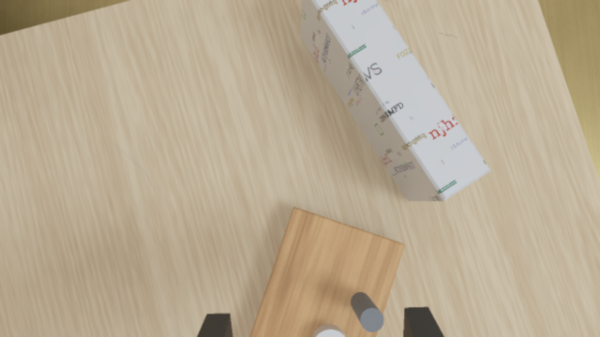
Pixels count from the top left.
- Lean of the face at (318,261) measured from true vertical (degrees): 90
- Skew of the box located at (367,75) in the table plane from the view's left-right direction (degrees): 57
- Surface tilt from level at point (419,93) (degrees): 0
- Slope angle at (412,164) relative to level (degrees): 90
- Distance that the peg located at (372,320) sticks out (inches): 1.0
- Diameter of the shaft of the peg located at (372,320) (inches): 0.3
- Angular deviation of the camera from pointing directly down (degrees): 4
